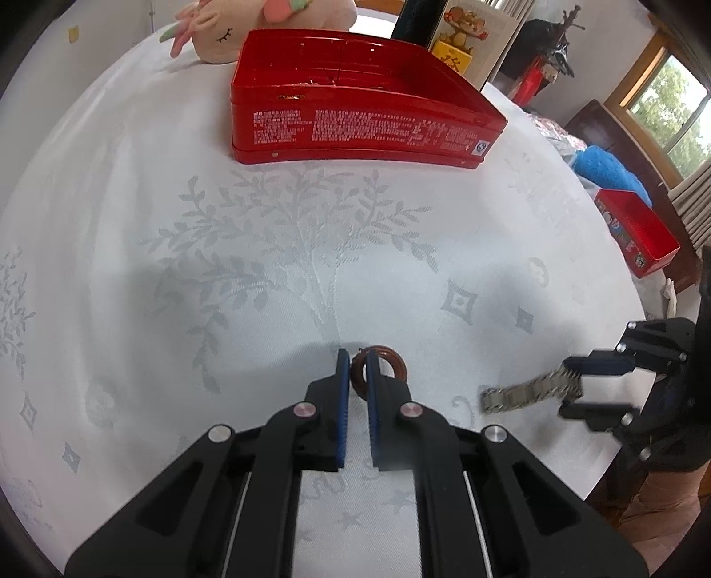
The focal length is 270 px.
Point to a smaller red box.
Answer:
(640,235)

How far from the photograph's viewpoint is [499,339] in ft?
0.566

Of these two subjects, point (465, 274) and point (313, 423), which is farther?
point (465, 274)

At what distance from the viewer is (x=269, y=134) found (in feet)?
0.550

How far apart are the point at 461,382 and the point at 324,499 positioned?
4.13 inches

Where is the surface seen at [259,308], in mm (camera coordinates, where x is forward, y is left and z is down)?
(144, 54, 9)

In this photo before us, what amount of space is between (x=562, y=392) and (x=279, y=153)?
0.853ft

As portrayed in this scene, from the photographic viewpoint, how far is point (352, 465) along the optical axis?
0.120 m

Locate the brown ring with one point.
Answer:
[386,363]

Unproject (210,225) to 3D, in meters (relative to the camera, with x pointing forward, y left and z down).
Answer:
(0.157, 0.096, -0.044)

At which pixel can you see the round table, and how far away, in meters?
(133,187), 0.155 meters

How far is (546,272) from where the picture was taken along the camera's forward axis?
0.216 metres

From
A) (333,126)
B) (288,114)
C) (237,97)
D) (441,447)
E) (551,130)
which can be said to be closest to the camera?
(441,447)

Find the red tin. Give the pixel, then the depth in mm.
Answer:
[355,119], 175 mm

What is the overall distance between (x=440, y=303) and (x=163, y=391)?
175mm

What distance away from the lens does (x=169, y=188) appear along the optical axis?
0.161 m

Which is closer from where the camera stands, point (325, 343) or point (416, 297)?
point (325, 343)

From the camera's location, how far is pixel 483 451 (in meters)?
0.061

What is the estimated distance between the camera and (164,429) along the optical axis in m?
0.104

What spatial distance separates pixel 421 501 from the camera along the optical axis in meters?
0.048

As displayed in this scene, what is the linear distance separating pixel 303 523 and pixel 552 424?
0.187 metres

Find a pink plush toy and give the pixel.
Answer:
(231, 26)

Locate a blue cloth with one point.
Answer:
(609, 169)
